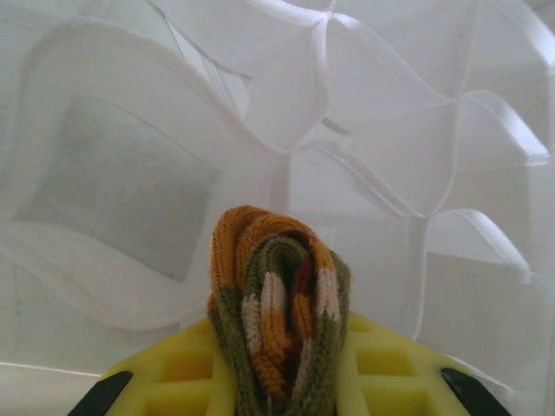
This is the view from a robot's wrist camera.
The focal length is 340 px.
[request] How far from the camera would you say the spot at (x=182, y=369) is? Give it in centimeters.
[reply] ~6.6 cm
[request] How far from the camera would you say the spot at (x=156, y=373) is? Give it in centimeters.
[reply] ~6.3 cm
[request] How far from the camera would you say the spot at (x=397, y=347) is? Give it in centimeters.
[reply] ~7.0 cm
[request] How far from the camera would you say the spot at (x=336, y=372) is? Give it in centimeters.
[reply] ~6.3 cm
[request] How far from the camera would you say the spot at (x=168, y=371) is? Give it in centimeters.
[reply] ~6.5 cm
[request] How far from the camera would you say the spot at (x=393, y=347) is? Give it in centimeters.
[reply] ~7.0 cm
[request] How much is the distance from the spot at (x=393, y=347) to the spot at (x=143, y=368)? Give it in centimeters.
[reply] ~5.0 cm
